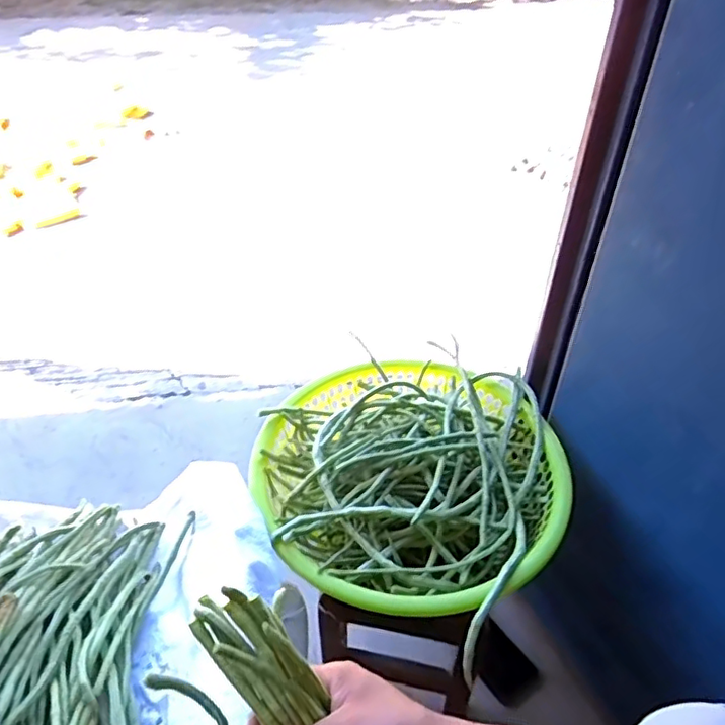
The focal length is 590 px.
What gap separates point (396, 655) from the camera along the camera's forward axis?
0.764 meters

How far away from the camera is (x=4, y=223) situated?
2.145 metres

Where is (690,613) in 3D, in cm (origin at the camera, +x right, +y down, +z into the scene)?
(31.6, 24.2, 57.0)

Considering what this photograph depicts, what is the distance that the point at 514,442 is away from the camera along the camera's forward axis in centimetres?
71.3

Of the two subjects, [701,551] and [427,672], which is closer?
[701,551]

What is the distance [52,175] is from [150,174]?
1.589 feet

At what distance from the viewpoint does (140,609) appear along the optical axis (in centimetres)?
53.5

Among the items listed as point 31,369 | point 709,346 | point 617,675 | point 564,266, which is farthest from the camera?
point 31,369

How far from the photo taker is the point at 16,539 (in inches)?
22.32

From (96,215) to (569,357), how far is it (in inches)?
75.73

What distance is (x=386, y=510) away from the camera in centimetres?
61.8

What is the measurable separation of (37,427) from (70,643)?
2.660 feet

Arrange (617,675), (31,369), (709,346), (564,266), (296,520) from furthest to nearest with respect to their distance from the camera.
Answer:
1. (31,369)
2. (617,675)
3. (564,266)
4. (296,520)
5. (709,346)

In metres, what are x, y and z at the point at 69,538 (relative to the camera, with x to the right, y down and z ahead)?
(-0.287, 0.172, 0.580)

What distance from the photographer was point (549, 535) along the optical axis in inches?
23.20

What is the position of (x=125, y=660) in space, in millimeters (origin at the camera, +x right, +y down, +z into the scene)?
(-198, 248, 492)

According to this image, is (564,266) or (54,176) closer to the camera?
(564,266)

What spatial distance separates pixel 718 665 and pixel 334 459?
421mm

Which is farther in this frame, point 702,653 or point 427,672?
point 427,672

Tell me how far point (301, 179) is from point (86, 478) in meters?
1.600

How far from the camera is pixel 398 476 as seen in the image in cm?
65.2

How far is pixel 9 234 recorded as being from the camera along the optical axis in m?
2.089

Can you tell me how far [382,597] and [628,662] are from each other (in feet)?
1.251
